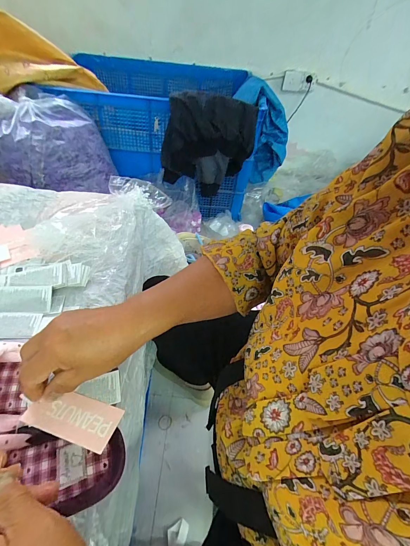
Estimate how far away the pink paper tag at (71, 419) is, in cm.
29.0
